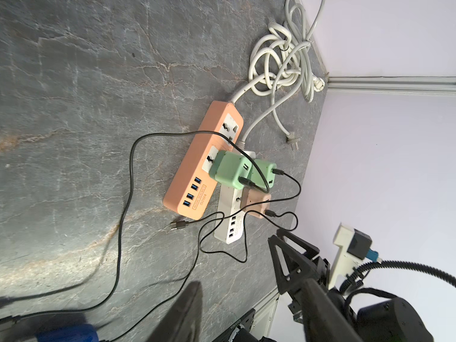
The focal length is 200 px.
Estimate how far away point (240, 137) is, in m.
0.370
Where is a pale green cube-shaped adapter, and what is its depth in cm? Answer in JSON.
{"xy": [232, 165], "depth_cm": 26.7}
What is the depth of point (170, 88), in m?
0.242
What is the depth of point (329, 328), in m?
0.062
